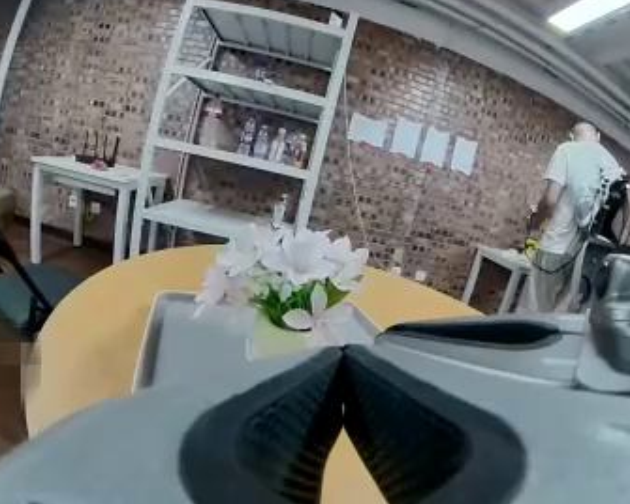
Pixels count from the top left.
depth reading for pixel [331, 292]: 1.0 ft
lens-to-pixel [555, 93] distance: 6.8 ft
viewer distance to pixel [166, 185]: 6.9 ft
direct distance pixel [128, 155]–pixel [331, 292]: 8.0 ft
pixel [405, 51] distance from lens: 6.3 ft
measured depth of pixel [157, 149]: 6.7 ft
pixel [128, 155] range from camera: 6.7 ft
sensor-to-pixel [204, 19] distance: 5.8 ft
